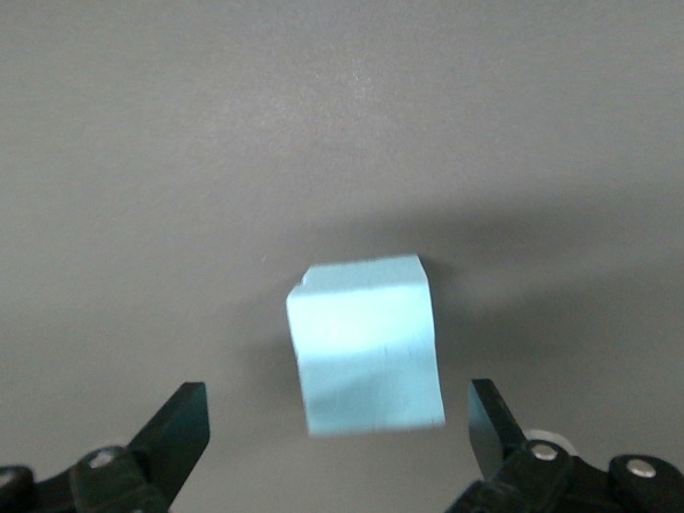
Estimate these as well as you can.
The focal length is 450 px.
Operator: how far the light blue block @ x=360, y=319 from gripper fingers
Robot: 3.5 centimetres
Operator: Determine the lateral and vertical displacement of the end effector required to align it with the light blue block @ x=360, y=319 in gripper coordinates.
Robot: right by 0.7 centimetres, up by 3.0 centimetres
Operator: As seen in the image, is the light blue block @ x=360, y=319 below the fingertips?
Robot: no
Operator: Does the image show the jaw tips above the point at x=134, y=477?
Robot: yes
